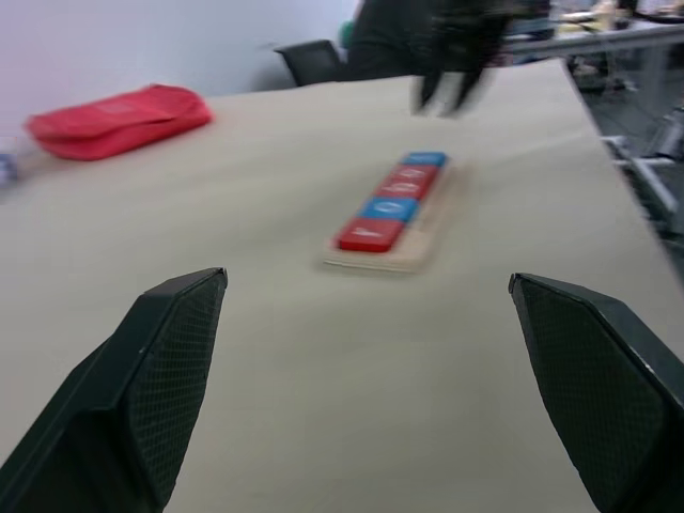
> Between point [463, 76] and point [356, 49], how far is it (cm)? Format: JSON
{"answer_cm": 79.4}
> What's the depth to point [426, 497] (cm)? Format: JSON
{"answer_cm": 9.9}
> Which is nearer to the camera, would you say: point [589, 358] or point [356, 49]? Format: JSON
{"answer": "point [589, 358]"}
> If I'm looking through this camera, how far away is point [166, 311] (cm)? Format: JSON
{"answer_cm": 7.0}
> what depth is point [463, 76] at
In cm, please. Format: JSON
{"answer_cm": 32.2}
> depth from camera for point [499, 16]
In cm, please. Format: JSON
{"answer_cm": 28.2}
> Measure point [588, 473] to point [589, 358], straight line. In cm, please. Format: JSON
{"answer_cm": 2.0}
